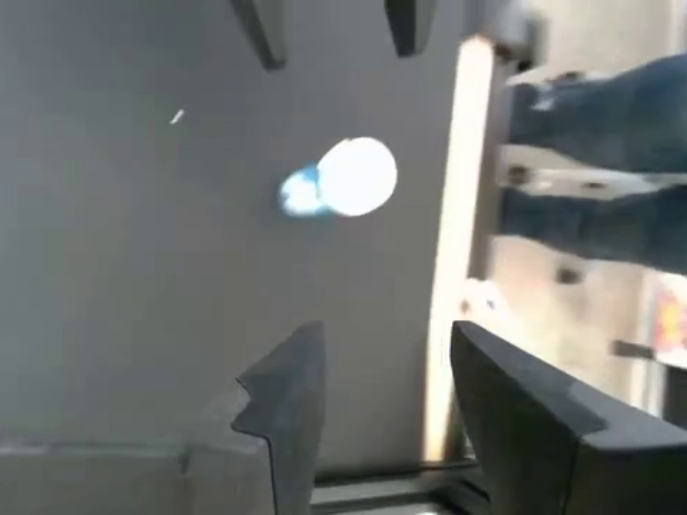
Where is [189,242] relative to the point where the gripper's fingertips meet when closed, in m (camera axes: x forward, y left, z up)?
(0.104, 0.081, 0.027)

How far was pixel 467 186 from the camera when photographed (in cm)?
29.4

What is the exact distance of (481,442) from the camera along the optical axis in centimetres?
8.6

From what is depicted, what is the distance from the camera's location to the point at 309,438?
3.31 inches

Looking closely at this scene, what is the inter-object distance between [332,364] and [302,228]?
2.94 inches

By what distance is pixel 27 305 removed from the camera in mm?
183

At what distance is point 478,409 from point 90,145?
0.611 ft

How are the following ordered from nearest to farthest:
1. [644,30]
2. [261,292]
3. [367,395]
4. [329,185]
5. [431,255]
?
[329,185]
[261,292]
[367,395]
[431,255]
[644,30]

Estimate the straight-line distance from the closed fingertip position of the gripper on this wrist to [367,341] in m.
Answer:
0.153

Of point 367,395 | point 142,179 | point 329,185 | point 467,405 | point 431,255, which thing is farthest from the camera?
point 431,255

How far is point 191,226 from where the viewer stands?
0.214 metres

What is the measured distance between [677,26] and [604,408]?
91.99 inches

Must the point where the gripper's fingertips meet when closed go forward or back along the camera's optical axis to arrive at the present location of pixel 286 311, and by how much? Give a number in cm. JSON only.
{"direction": "forward", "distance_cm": 12.7}

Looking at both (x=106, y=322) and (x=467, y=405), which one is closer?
(x=467, y=405)

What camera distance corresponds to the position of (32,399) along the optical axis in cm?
18.4

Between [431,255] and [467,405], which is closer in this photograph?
[467,405]

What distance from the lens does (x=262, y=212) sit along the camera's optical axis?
230mm

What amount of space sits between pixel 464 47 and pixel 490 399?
10.47 inches

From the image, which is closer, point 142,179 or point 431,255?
point 142,179

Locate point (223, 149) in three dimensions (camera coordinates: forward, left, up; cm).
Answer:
(22.1, 5.7, 5.1)

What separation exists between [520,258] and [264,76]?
1.322 m

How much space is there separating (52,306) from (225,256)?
74 mm

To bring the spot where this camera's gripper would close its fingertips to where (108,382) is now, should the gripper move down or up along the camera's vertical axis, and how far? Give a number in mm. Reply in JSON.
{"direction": "down", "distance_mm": 34}

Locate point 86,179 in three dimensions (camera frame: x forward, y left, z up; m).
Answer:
(0.193, 0.108, 0.033)

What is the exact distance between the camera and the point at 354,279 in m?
0.256

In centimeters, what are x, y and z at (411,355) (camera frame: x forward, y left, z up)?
(27.5, -4.0, -5.8)

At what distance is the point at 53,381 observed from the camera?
187mm
